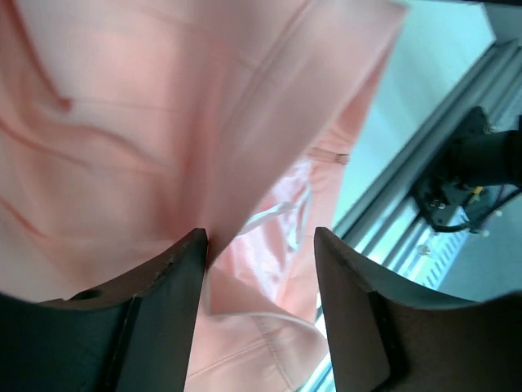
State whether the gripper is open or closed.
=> The gripper is open, with a gap between its two black fingers.
Is the spot at (473,171) less than 8 in away from the gripper tips or not?
=> No.
would 9 in of forward travel leave the gripper short of the spot at (391,220)
=> No.
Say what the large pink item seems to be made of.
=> It seems to be made of soft fabric.
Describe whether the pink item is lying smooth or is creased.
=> The pink item is creased, with loose folds in it.
right of the claw: the spot at (391,220)?
=> Yes.
